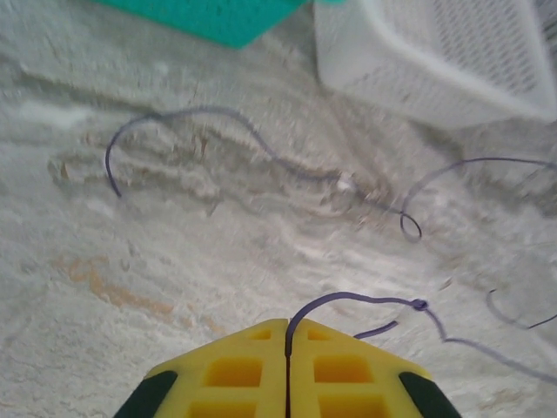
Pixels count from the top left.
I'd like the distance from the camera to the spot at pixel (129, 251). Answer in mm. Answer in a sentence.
The scene depth at the spot at pixel (129, 251) is 208mm.
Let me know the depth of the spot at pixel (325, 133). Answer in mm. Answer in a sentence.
From the lens, the spot at pixel (325, 133) is about 316mm away.
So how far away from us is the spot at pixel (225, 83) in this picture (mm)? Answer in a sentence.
The picture puts the spot at pixel (225, 83) at a depth of 277mm.
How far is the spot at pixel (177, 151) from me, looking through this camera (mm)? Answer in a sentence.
The camera's distance to the spot at pixel (177, 151) comes out to 241mm.
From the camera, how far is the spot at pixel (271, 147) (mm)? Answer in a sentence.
In this image, the depth of the spot at pixel (271, 147) is roughly 282mm.
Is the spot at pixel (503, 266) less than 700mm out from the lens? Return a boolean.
true
